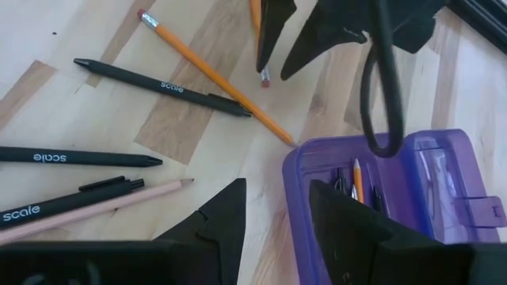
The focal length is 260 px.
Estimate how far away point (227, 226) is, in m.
0.066
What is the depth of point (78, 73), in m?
0.198
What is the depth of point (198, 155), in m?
0.219
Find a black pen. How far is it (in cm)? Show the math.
Location: (211, 101)
Edge pixels: (73, 60), (250, 112)
Apparent span = √((250 − 73)² + (112 − 60)²) = 184 px
True span ≈ 14.5 cm
Depth = focal length × true span ÷ apparent span = 260 × 14.5 ÷ 184 = 20.5 cm
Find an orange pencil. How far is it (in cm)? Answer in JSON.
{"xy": [358, 177], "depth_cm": 26.4}
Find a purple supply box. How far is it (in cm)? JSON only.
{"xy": [463, 224], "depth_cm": 32.7}
